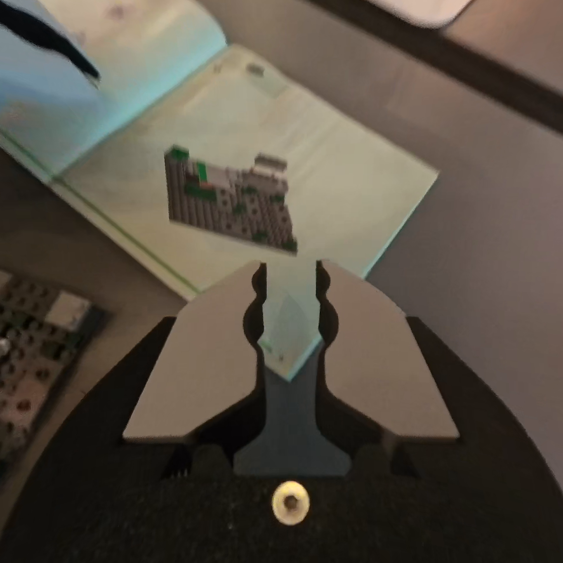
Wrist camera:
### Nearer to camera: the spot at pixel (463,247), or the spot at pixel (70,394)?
the spot at pixel (70,394)

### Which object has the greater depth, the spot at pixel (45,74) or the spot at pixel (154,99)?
the spot at pixel (154,99)

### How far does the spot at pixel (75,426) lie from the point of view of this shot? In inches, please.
2.6 in

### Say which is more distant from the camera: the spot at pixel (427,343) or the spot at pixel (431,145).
the spot at pixel (431,145)

